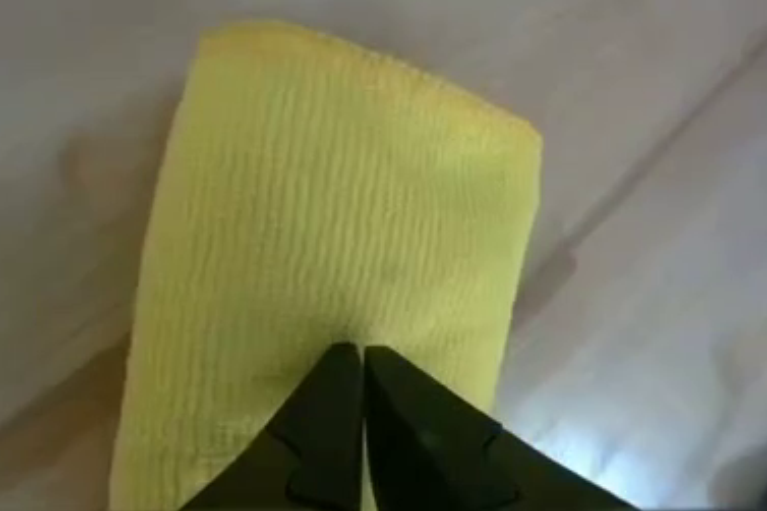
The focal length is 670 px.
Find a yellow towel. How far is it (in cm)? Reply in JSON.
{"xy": [342, 218], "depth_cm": 10.1}
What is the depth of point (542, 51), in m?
0.188
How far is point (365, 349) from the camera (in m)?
0.106
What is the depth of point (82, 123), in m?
0.122
